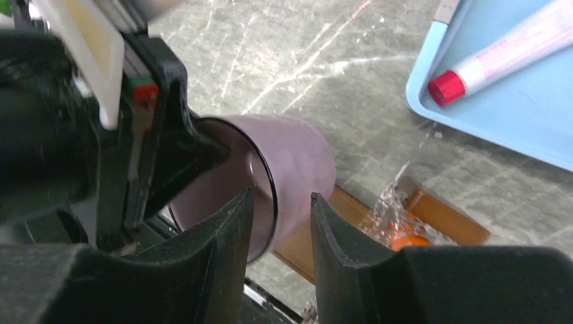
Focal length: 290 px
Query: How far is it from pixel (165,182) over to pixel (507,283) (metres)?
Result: About 0.156 metres apart.
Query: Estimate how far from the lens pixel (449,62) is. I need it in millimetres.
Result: It's about 278 millimetres away.
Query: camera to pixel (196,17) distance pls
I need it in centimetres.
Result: Roughly 33.7 centimetres.
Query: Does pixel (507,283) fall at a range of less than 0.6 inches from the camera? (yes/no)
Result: No
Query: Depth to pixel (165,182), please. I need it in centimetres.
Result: 15.8 centimetres from the camera.
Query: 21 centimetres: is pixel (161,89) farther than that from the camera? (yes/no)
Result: No
